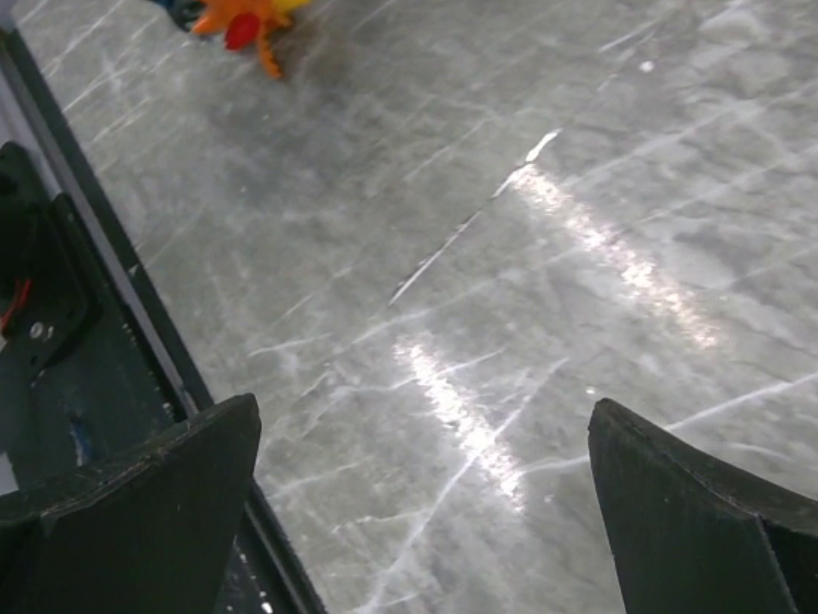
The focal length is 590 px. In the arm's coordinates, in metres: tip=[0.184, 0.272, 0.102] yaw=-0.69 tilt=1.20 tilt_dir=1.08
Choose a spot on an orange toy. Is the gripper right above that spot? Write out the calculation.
Orange toy: pixel (242, 9)
Where the gripper would land: (535, 444)
Offset right in the picture ≈ -0.142 m
Offset up in the picture ≈ 0.234 m
Picture right, in the arm's axes = (cos(yaw), sin(yaw)) = (cos(-0.69), sin(-0.69)) = (0.771, -0.637)
Picture up, in the arm's axes = (-sin(yaw), cos(yaw)) = (0.637, 0.771)
Move = offset right × picture right + offset up × picture up = -0.142 × (0.771, -0.637) + 0.234 × (0.637, 0.771) = (0.040, 0.271) m
Goal = tip + move = (0.184, 0.272) + (0.040, 0.271) = (0.224, 0.543) m
Length of the move = √(0.040² + 0.271²) = 0.274 m
Lined up (within 0.02 m)? 0.274 ≥ 0.02, so no
